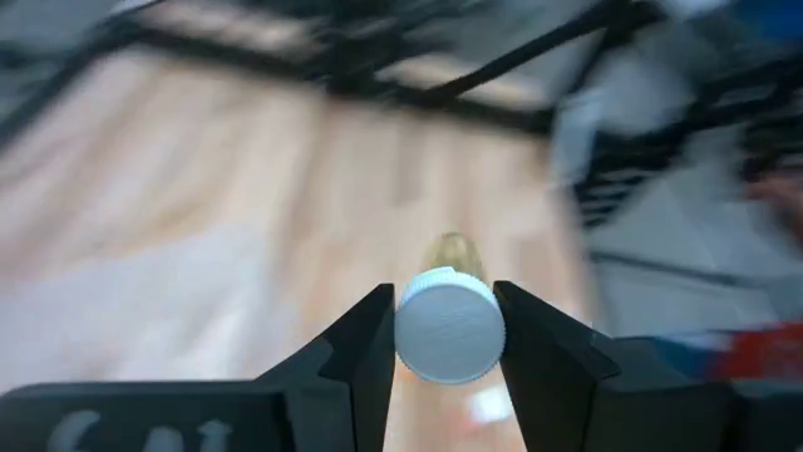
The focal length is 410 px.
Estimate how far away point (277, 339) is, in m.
0.396
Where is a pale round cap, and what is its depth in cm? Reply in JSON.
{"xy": [449, 322], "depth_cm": 8.6}
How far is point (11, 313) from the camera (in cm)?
35.6
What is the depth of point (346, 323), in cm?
8.0
